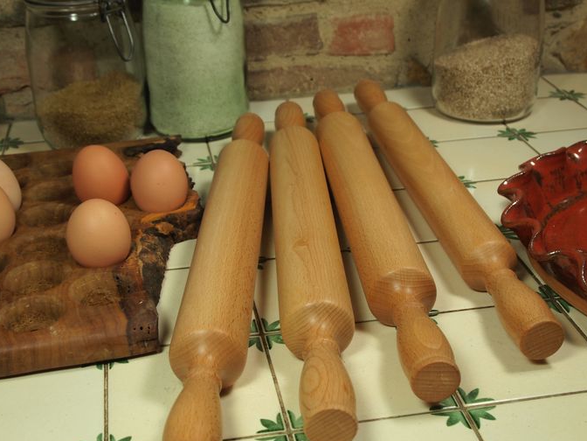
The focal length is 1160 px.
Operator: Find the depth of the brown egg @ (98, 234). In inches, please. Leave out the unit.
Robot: 33.2
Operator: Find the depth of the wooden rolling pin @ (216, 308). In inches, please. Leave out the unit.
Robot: 30.3
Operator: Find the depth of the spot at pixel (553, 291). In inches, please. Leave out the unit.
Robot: 34.1
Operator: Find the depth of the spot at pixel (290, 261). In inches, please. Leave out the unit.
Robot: 32.1
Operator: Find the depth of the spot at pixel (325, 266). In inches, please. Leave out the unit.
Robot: 31.7
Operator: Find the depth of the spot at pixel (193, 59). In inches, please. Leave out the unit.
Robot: 42.2
